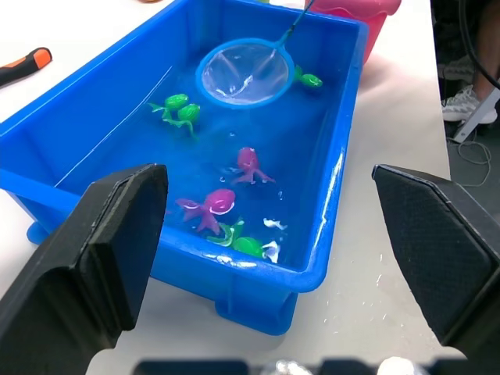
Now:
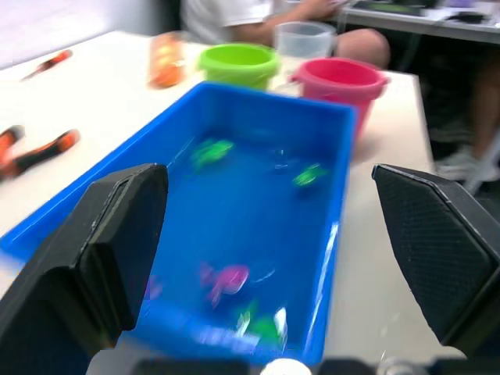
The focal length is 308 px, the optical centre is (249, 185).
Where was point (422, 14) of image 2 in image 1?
out of view
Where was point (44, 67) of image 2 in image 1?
out of view
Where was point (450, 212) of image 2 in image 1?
on the gripper
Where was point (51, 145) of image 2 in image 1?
[22, 62]
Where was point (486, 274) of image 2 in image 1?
on the gripper
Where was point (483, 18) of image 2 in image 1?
out of view
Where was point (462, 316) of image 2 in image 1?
on the gripper
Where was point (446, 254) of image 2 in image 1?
on the gripper
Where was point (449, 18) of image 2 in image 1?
out of view
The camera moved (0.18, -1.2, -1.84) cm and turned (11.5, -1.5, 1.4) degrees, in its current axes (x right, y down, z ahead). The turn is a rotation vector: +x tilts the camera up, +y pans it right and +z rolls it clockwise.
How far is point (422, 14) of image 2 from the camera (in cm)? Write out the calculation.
Match in image 1: out of view, so can't triangulate
Estimated depth: about 109.0 cm
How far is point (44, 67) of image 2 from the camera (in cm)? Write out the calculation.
Match in image 1: out of view, so can't triangulate
Estimated depth: about 59.5 cm
